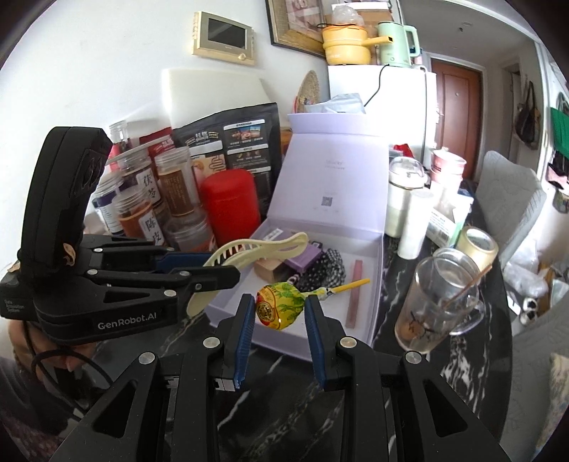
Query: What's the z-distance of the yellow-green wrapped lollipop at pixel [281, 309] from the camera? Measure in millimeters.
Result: 113 millimeters
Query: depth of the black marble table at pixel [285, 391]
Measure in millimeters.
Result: 218 millimeters
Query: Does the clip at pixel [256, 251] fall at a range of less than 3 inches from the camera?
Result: no
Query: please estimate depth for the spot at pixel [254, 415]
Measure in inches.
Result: 7.6 inches
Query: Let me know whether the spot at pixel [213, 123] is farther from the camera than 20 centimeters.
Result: yes
